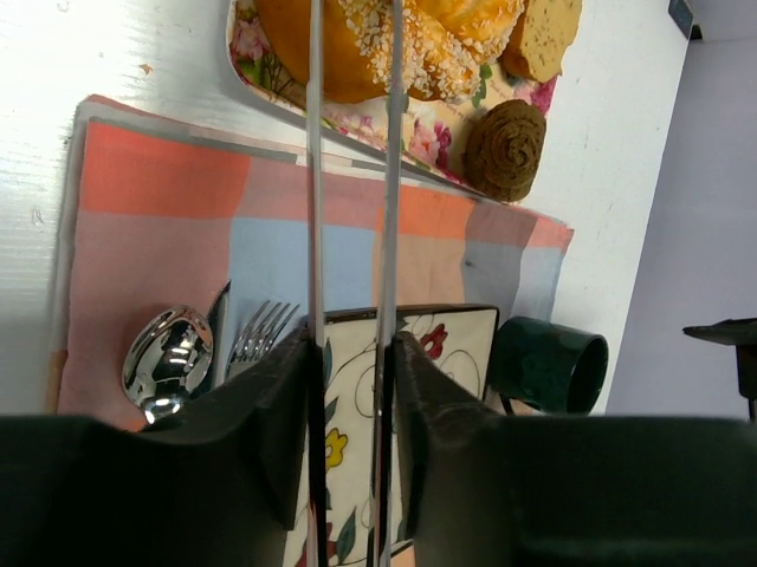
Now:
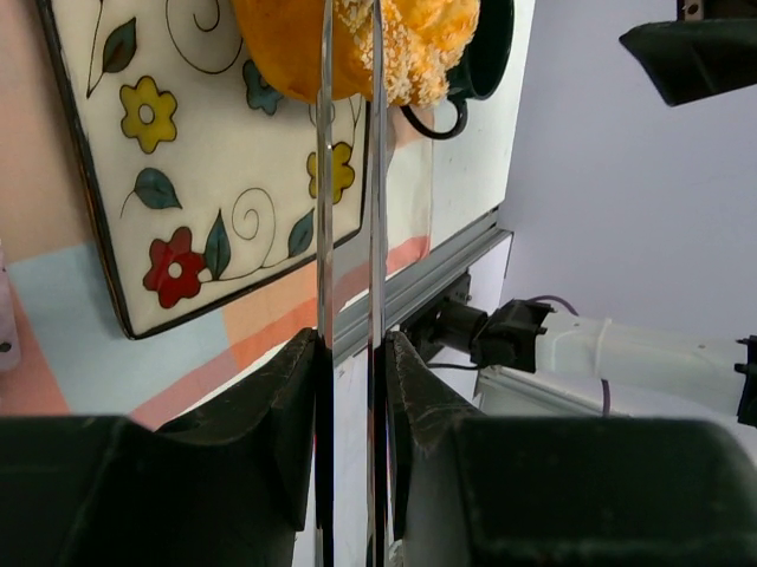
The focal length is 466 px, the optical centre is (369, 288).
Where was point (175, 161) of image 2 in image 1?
[336, 479]
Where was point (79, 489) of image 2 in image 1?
on the gripper
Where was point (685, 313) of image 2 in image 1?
out of view
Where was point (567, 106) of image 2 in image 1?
[661, 381]
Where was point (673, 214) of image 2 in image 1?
out of view
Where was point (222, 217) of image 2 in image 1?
[356, 513]
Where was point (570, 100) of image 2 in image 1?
[665, 377]
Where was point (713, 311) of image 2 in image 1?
out of view
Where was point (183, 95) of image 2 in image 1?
[353, 435]
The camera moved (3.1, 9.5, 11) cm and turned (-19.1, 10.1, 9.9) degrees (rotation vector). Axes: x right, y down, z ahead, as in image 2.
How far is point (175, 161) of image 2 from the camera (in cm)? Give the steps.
Match in image 1: (336, 479)
Lens distortion: small
With the camera's turn undone = (336, 479) rotated by (19.1, -10.1, -9.9) degrees = (276, 326)
Parallax in y = 326 − 161 = 165 px
Pixels from centre = 326 − 288 = 38 px
Depth = (focal length × move down − pixels from centre × move ahead) ÷ parallax = (466 × 9.5 − 38 × 11) ÷ 165 = (4427 − 418) ÷ 165 = 4009 ÷ 165 = 24.3 cm
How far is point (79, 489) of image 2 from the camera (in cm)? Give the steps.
Match in image 1: it moves with the camera, so can't triangulate
Estimated depth ≈ 3.4 cm
